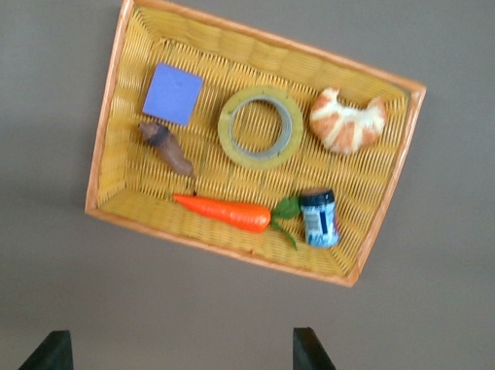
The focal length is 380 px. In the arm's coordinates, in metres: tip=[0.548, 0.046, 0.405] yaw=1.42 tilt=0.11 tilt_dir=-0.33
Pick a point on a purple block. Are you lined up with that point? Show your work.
Purple block: at (174, 88)
Going straight down, the gripper lands at: (202, 178)
Offset right in the image: about -0.031 m
Offset up in the image: about 0.124 m
Image right, in the arm's axes = (cos(yaw), sin(yaw)) = (cos(1.42), sin(1.42)) = (0.150, 0.989)
Image up, in the arm's axes = (-sin(yaw), cos(yaw)) = (-0.989, 0.150)
Move = offset right * image right + offset up * image up = -0.031 * (0.150, 0.989) + 0.124 * (-0.989, 0.150) = (-0.127, -0.012) m
Goal = tip + move = (0.548, 0.046) + (-0.127, -0.012) = (0.421, 0.034) m
Length of the move = sqrt((-0.127)^2 + (-0.012)^2) = 0.128 m
Lined up (within 0.02 m)? 0.128 >= 0.02, so no
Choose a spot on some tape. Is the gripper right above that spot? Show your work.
Tape: at (274, 156)
Going straight down, the gripper lands at: (202, 178)
Offset right in the image: about 0.097 m
Offset up in the image: about 0.036 m
Image right, in the arm's axes = (cos(yaw), sin(yaw)) = (cos(1.42), sin(1.42)) = (0.150, 0.989)
Image up, in the arm's axes = (-sin(yaw), cos(yaw)) = (-0.989, 0.150)
Move = offset right * image right + offset up * image up = 0.097 * (0.150, 0.989) + 0.036 * (-0.989, 0.150) = (-0.021, 0.101) m
Goal = tip + move = (0.548, 0.046) + (-0.021, 0.101) = (0.527, 0.147) m
Length of the move = sqrt((-0.021)^2 + 0.101^2) = 0.103 m
Lined up (within 0.02 m)? 0.103 >= 0.02, so no
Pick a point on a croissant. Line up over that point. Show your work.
Croissant: at (345, 128)
Going straight down, the gripper lands at: (202, 178)
Offset right in the image: about 0.189 m
Offset up in the image: about 0.072 m
Image right, in the arm's axes = (cos(yaw), sin(yaw)) = (cos(1.42), sin(1.42)) = (0.150, 0.989)
Image up, in the arm's axes = (-sin(yaw), cos(yaw)) = (-0.989, 0.150)
Move = offset right * image right + offset up * image up = 0.189 * (0.150, 0.989) + 0.072 * (-0.989, 0.150) = (-0.043, 0.198) m
Goal = tip + move = (0.548, 0.046) + (-0.043, 0.198) = (0.505, 0.244) m
Length of the move = sqrt((-0.043)^2 + 0.198^2) = 0.203 m
Lined up already (within 0.02 m)? 0.203 >= 0.02, so no
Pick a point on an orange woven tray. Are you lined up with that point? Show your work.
Orange woven tray: at (131, 188)
Going straight down, the gripper lands at: (202, 178)
Offset right in the image: about -0.104 m
Offset up in the image: about -0.013 m
Image right, in the arm's axes = (cos(yaw), sin(yaw)) = (cos(1.42), sin(1.42)) = (0.150, 0.989)
Image up, in the arm's axes = (-sin(yaw), cos(yaw)) = (-0.989, 0.150)
Move = offset right * image right + offset up * image up = -0.104 * (0.150, 0.989) + (-0.013) * (-0.989, 0.150) = (-0.003, -0.105) m
Goal = tip + move = (0.548, 0.046) + (-0.003, -0.105) = (0.545, -0.059) m
Length of the move = sqrt((-0.003)^2 + (-0.105)^2) = 0.105 m
Lined up (within 0.02 m)? 0.105 >= 0.02, so no
